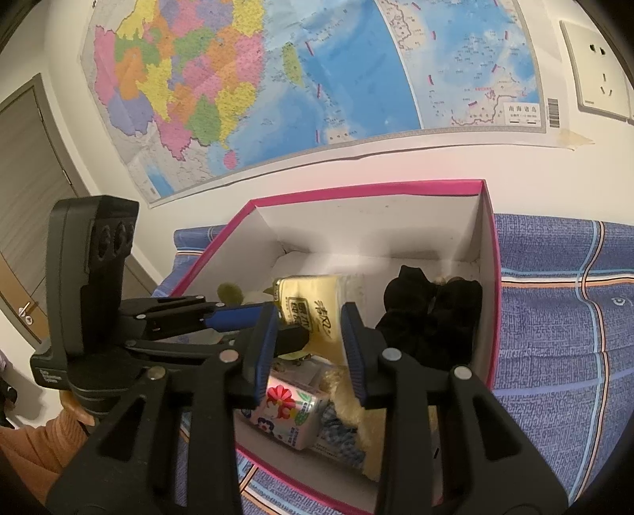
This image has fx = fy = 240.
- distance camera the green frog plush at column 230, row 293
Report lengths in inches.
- 9.6 in
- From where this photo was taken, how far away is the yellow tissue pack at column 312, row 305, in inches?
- 5.6 in
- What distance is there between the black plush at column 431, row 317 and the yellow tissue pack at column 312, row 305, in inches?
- 3.9 in
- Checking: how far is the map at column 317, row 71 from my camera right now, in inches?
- 7.7 in
